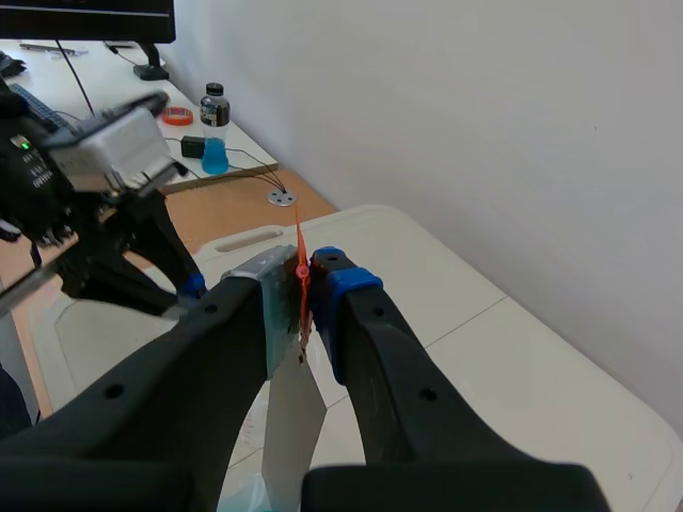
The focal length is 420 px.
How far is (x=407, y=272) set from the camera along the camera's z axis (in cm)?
60.5

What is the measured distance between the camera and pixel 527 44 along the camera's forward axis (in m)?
0.60

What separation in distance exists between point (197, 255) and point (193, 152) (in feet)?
2.23

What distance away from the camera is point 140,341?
1.430 ft

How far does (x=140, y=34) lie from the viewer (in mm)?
1249

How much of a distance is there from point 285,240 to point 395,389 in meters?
0.55

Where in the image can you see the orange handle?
(302, 257)

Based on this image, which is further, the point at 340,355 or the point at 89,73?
the point at 89,73

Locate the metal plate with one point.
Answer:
(290, 422)

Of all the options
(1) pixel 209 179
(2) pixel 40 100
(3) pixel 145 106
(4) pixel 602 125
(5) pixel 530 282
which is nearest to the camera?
(3) pixel 145 106

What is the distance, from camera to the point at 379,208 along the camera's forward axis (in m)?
0.72

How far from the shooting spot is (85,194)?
0.773 ft

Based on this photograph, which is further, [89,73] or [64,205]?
[89,73]

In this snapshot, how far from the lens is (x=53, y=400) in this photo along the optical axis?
14.78 inches

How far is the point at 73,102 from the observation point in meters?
1.24

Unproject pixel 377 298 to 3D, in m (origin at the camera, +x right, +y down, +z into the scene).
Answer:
(0.007, 0.010, 0.098)

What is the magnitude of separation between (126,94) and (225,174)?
0.57 metres

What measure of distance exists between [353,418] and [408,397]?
14.99 inches

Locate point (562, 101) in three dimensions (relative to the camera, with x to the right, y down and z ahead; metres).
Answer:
(0.307, -0.217, 0.588)
